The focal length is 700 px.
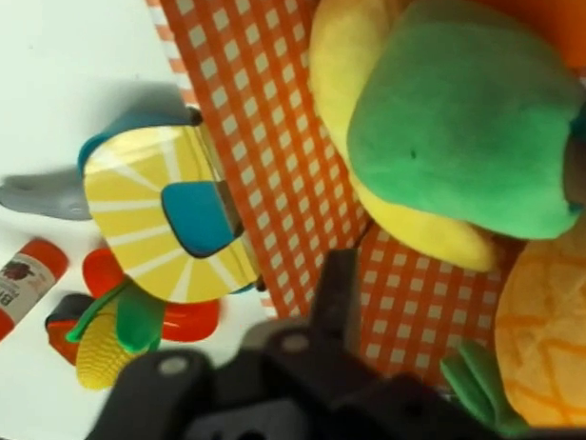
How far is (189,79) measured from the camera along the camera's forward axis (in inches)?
8.46

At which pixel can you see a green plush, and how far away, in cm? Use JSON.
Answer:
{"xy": [464, 118], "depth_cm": 17.2}

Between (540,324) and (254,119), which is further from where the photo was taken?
(254,119)

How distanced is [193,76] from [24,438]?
73.4cm

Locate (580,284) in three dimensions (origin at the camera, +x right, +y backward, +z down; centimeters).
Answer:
(8.0, -18.7, 1.8)

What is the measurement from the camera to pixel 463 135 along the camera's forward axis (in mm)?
173

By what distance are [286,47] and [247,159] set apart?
4.2cm

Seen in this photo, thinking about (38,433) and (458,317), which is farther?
(38,433)

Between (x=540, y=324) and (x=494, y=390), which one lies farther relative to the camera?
(x=494, y=390)

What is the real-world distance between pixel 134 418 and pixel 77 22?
304 millimetres

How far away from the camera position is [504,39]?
0.179m

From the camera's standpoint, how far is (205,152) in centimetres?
23.1

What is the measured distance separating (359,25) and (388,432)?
16.2 centimetres

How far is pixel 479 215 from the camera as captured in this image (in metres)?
0.180

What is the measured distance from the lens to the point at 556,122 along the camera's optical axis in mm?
162

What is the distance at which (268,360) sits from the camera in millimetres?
115

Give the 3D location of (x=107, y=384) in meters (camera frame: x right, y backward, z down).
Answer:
(-0.108, -0.447, 0.097)

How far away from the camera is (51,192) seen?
0.467m
